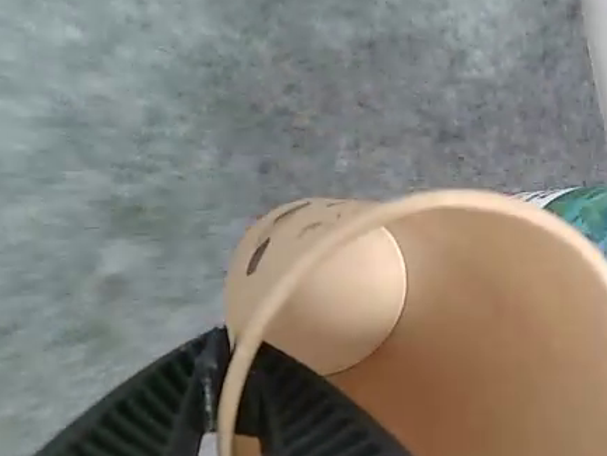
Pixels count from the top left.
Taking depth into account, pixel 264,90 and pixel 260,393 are 13.9 cm apart.
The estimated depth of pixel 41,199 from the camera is 20.1 cm.
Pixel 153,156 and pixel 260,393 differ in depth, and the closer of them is pixel 260,393.
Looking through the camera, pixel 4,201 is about 19.7 cm away.
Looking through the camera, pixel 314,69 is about 23.6 cm away.
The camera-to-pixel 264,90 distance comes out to 22.9 cm.
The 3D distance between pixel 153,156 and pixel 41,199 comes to 3.9 cm.
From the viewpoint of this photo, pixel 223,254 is 22.4 cm away.
